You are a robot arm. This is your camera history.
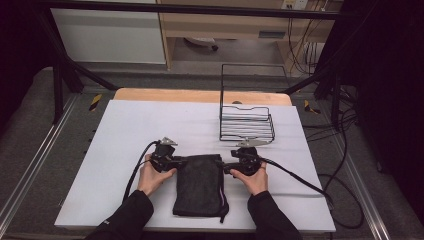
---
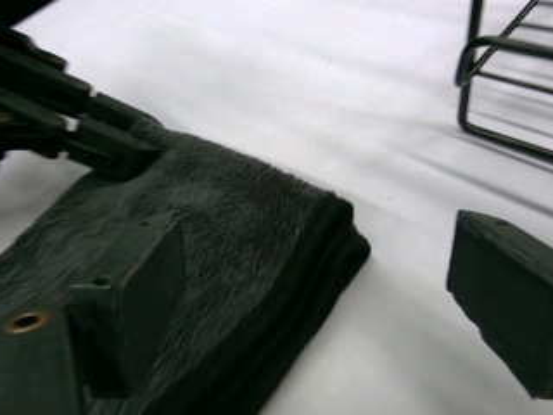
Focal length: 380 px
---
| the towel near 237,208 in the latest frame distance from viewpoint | 6.1 inches |
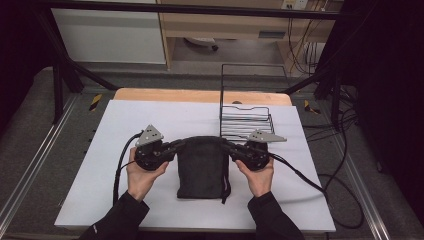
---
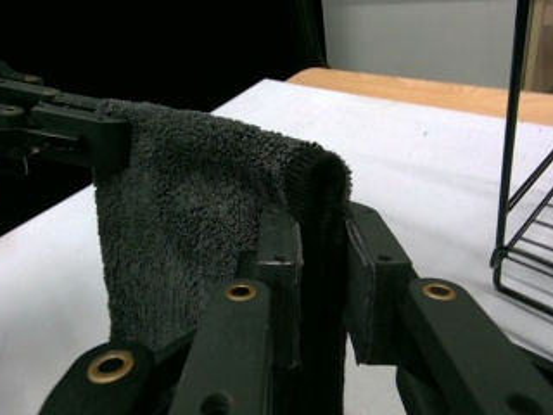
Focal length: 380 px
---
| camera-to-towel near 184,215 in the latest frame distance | 5.3 inches |
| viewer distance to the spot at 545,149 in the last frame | 12.6 inches |
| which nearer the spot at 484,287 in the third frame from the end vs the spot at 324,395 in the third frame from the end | the spot at 484,287 in the third frame from the end |
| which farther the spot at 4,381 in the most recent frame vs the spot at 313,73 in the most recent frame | the spot at 313,73 in the most recent frame |
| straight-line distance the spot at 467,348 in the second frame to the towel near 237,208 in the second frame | 3.8 inches |
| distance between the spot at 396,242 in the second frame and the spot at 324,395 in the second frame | 2.5 inches |
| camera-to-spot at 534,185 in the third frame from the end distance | 5.9 inches |
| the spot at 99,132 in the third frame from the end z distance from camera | 7.1 inches |
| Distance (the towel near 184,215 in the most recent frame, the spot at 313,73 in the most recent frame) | 22.9 inches |
